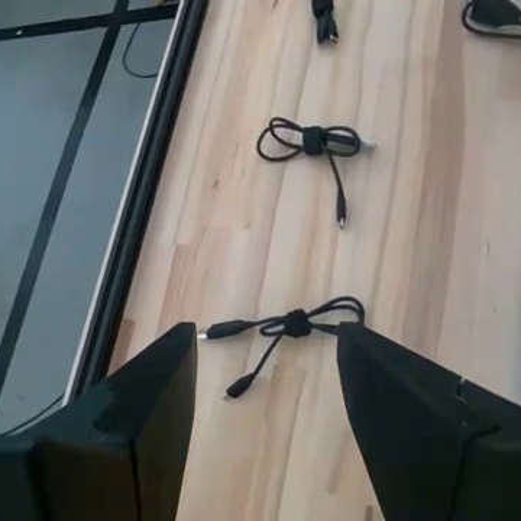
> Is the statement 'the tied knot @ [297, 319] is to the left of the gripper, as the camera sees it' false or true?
false
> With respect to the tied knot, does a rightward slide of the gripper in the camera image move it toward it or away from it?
toward it
